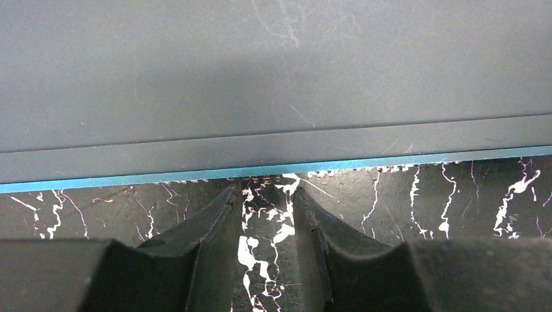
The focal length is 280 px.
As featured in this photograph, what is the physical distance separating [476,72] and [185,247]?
5.59 inches

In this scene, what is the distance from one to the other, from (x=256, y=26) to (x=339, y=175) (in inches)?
4.22

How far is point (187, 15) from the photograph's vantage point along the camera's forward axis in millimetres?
117

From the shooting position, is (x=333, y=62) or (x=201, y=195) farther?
(x=201, y=195)

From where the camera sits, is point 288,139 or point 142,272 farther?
point 288,139

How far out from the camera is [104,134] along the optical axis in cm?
13.0

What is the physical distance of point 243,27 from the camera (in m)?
0.119

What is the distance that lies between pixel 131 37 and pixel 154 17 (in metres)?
0.013

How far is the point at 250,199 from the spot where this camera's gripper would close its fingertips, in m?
0.042

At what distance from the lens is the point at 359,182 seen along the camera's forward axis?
0.187 metres

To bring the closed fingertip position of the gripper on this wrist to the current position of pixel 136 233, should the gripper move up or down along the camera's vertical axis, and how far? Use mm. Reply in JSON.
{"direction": "down", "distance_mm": 34}

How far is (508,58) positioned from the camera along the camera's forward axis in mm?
125

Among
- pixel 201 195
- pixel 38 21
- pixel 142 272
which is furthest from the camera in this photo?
pixel 201 195

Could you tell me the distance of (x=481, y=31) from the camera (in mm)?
122

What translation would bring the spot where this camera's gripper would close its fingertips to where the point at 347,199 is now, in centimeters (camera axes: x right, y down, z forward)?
(5.4, 1.0, 4.0)

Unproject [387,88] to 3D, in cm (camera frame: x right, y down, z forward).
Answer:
(5.3, -3.2, 12.7)

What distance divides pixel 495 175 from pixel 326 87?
0.481 feet

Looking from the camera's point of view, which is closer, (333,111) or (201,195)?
(333,111)

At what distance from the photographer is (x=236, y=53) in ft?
0.400

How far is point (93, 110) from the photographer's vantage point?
12.7cm

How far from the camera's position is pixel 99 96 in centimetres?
12.6

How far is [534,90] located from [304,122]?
0.354ft

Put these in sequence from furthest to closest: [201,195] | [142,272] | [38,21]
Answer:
[201,195]
[38,21]
[142,272]

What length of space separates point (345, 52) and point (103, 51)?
105 mm

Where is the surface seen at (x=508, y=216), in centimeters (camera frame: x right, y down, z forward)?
(16.7, 4.1, 19.6)

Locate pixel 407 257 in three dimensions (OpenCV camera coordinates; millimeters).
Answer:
(17, 12, 34)

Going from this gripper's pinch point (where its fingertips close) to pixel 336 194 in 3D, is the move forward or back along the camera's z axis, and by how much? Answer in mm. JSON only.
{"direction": "forward", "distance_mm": 39}
